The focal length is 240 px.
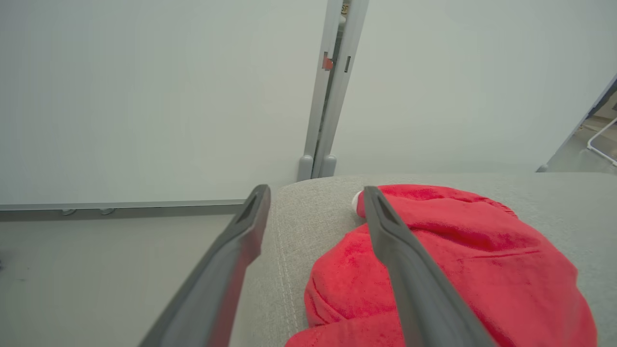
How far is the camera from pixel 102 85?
452 mm

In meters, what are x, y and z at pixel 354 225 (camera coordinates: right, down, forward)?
(0.057, 0.066, 0.296)

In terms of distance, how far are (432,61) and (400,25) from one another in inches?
5.15

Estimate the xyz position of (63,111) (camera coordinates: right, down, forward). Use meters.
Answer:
(-0.503, -0.126, 0.461)

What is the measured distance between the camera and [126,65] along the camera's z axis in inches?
17.46

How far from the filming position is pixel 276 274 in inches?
10.48

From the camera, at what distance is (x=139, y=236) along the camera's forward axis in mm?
630

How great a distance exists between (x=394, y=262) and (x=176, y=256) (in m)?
0.667

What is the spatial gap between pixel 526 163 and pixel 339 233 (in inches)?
40.08

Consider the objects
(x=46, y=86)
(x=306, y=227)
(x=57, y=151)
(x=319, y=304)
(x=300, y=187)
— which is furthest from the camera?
(x=57, y=151)

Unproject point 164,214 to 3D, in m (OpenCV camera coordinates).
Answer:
(-0.436, 0.125, 0.706)

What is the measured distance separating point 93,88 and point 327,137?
51.7 cm

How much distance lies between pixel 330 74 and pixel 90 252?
736 millimetres

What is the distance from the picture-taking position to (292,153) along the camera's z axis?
64.4cm

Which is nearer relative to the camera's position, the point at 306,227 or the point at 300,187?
the point at 306,227

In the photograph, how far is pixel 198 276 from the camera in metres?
0.065

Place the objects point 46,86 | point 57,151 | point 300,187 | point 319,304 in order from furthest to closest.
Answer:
point 57,151, point 46,86, point 300,187, point 319,304

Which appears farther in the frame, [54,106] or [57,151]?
[57,151]

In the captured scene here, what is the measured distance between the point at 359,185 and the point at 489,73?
561 millimetres

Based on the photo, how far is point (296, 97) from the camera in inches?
21.92

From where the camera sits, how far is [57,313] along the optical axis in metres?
0.449

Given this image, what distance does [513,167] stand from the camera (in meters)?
0.888

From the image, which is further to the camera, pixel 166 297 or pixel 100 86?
pixel 166 297
